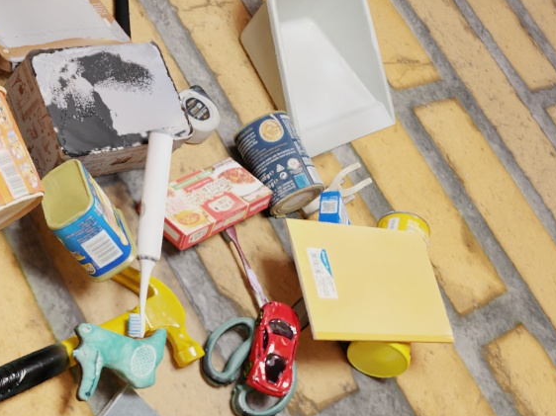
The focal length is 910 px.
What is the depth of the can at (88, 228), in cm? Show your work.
Edge pixels: (47, 173), (123, 270)
True size parallel to the image plane ≈ 12.3 cm
Size in the image = √((123 - 47)² + (270 - 173)²) = 123 px
Depth = focal length · true size / size in the image = 910 · 12.3 / 123 = 91.0 cm
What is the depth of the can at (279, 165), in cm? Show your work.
Edge pixels: (256, 118), (301, 209)
True size parallel to the image plane ≈ 12.4 cm
Size in the image = √((301 - 256)² + (209 - 118)²) = 102 px
Depth = focal length · true size / size in the image = 910 · 12.4 / 102 = 110.6 cm
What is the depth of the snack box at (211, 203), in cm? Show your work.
Edge pixels: (165, 237), (266, 185)
True size parallel to the image plane ≈ 13.1 cm
Size in the image = √((266 - 165)² + (237 - 185)²) = 114 px
Depth = focal length · true size / size in the image = 910 · 13.1 / 114 = 104.6 cm
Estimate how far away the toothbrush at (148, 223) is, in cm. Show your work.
Edge pixels: (161, 132), (138, 339)
True size parallel to the image plane ≈ 21.4 cm
Size in the image = √((161 - 138)² + (339 - 132)²) = 208 px
Depth = focal length · true size / size in the image = 910 · 21.4 / 208 = 93.6 cm
